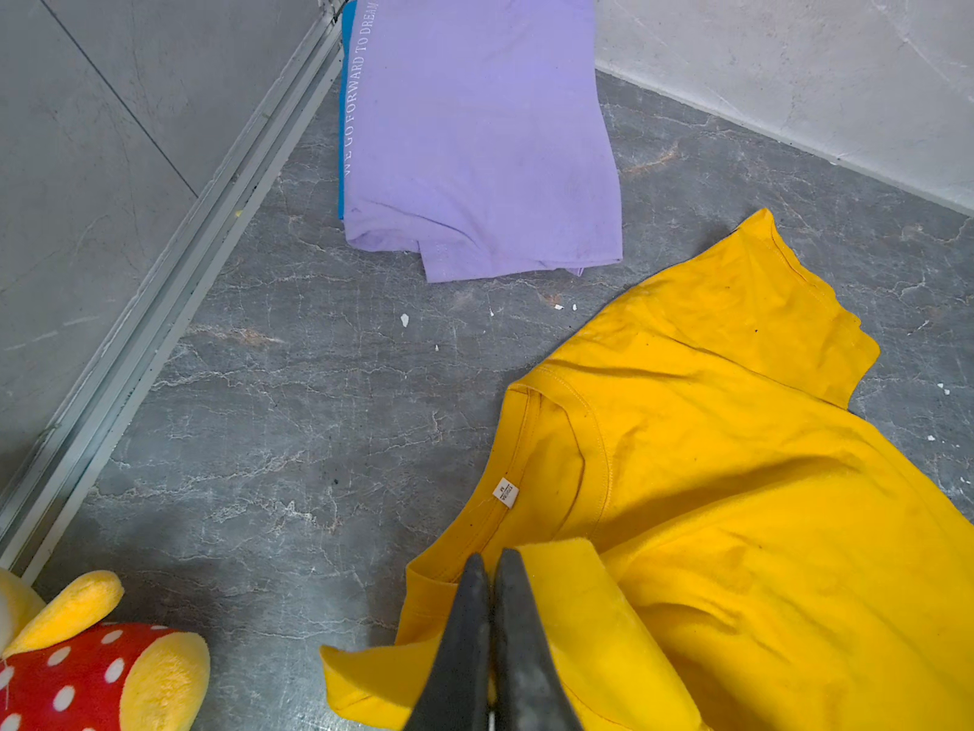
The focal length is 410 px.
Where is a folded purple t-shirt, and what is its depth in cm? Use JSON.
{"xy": [479, 138], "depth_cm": 33.8}
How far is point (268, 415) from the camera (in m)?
0.296
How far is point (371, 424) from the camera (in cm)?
30.2
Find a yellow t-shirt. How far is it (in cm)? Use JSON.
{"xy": [765, 507], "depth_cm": 30.0}
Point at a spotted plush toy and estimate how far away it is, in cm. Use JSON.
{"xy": [69, 657], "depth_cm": 20.3}
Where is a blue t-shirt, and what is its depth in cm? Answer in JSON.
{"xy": [350, 128], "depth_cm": 32.0}
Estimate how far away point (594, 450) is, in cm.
30.7
